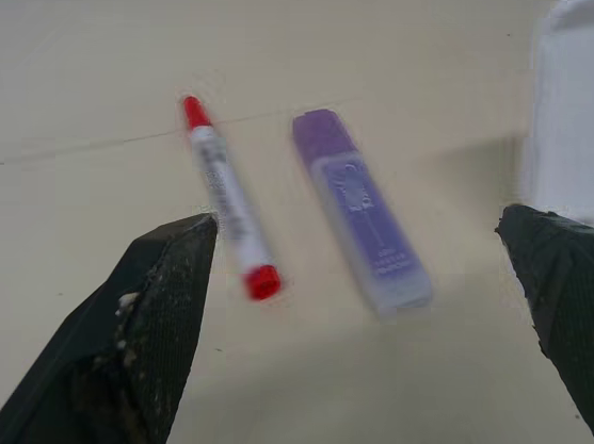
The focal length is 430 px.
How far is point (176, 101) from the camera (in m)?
0.287
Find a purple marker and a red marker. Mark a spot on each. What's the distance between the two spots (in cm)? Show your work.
Purple marker: pixel (394, 279), depth ≈ 18.2 cm
Red marker: pixel (239, 225), depth ≈ 20.6 cm
Offset across the image ≈ 7.4 cm
Depth offset = 20.6 - 18.2 = 2.4 cm
Distance = √(offset across the image² + depth offset²) = √(7.4² + 2.4²) = 7.8 cm
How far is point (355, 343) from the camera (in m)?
0.170
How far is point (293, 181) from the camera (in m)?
0.238
